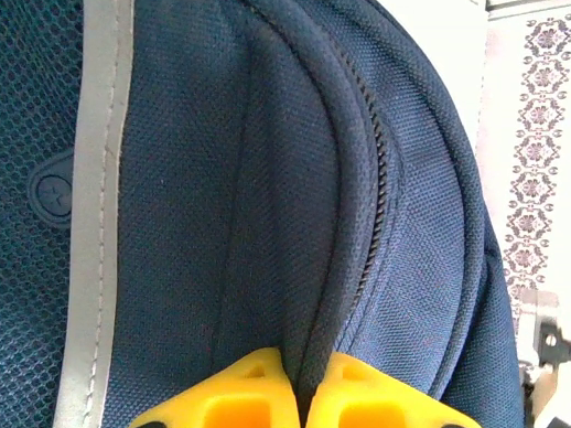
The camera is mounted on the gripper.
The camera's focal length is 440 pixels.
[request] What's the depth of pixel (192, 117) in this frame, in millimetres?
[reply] Close to 90 mm.
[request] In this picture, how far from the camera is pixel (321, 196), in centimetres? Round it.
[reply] The depth is 8 cm.
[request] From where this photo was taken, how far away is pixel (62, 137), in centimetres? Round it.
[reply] Its depth is about 9 cm.
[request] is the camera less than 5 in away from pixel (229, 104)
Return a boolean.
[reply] true
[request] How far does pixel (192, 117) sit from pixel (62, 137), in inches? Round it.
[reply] My estimate is 1 in.
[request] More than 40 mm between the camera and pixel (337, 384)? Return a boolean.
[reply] true
